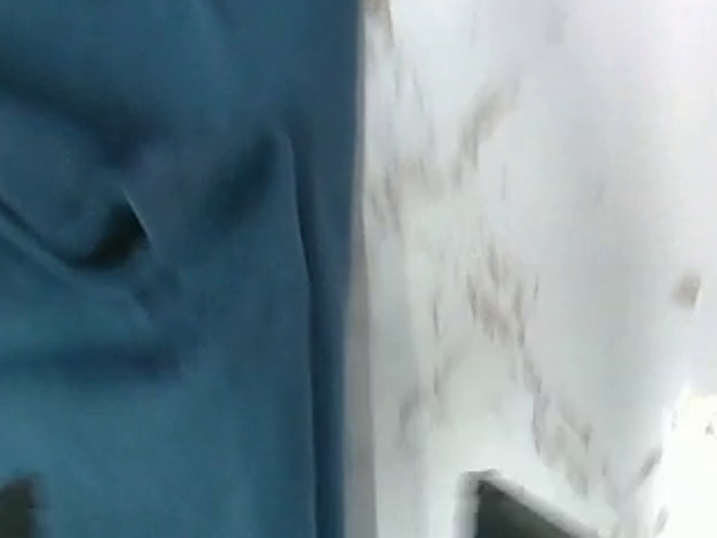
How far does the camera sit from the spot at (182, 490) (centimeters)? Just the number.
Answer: 20.2
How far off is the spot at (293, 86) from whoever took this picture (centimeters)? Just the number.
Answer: 20.1
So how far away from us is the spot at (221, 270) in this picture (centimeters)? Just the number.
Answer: 20.0
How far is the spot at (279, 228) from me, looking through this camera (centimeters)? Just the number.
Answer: 19.7
